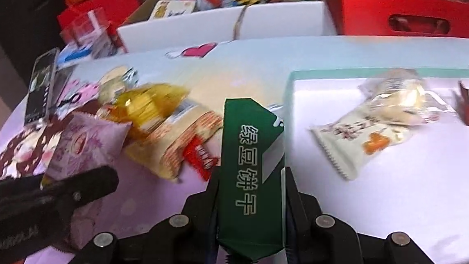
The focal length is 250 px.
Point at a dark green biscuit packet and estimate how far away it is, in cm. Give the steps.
Pixel: (250, 162)
Edges: (219, 185), (281, 185)
Apparent size = 281 − 219 = 62 px
Actual size ≈ 2.4 cm
Depth = focal length × actual size / apparent size = 250 × 2.4 / 62 = 9.7 cm
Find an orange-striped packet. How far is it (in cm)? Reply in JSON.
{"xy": [183, 142], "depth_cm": 22.8}
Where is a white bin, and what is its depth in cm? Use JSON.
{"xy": [220, 23], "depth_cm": 42.5}
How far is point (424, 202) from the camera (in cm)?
16.9
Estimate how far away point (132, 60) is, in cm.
41.8
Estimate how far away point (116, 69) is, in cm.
40.6
